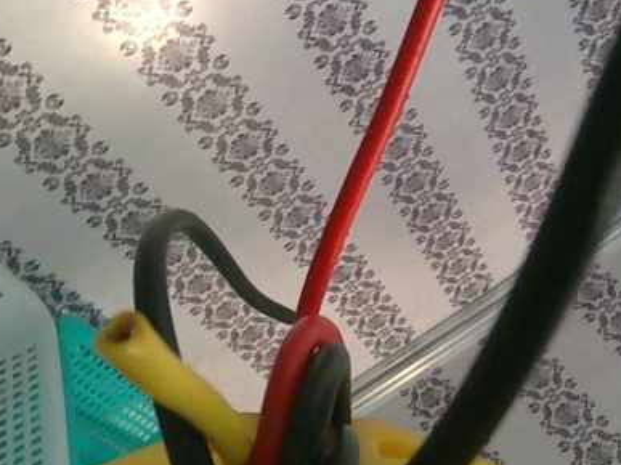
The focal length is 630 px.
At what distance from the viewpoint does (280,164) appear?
653 millimetres

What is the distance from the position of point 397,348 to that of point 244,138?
17.50 inches

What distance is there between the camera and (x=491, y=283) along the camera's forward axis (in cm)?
91.6

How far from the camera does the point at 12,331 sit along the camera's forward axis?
0.548 meters

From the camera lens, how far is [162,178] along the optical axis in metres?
0.611

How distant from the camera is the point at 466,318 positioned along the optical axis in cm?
91.5

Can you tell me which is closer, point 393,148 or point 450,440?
point 450,440

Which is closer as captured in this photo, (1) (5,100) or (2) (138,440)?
(1) (5,100)

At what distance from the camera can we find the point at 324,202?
0.707 metres

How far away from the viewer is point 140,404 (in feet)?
2.297

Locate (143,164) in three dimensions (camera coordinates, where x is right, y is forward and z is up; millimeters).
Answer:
(-158, 593, 65)

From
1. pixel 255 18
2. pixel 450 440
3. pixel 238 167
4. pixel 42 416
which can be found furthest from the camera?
pixel 238 167

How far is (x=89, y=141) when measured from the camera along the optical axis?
0.558m

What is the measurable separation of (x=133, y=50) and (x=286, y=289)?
35.1 centimetres

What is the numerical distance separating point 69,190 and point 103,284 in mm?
124

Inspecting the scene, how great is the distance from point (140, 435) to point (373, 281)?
0.338 m

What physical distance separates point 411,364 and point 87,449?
1.490 feet

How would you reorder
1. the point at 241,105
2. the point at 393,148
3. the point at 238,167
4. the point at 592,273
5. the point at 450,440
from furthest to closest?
1. the point at 592,273
2. the point at 393,148
3. the point at 238,167
4. the point at 241,105
5. the point at 450,440

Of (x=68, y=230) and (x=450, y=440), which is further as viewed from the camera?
(x=68, y=230)

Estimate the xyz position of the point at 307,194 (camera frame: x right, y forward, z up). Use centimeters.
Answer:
(-0.4, 69.1, 4.1)

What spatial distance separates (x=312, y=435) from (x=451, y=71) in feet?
2.095

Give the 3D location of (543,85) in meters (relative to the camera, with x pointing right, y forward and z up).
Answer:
(0.267, 0.723, 0.168)

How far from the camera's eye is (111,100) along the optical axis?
543mm
